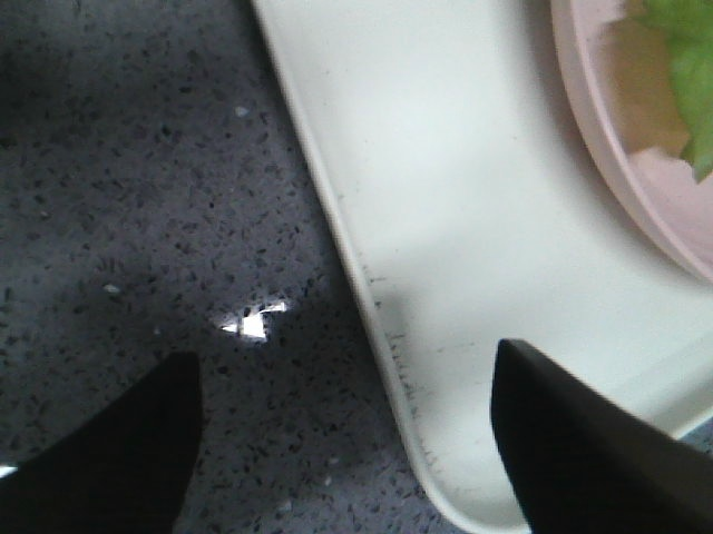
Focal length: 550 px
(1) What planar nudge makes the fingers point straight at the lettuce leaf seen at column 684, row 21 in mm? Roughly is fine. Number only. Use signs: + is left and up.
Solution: (-108, 73)
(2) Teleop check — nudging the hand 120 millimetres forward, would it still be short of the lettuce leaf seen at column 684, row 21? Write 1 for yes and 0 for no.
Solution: 0
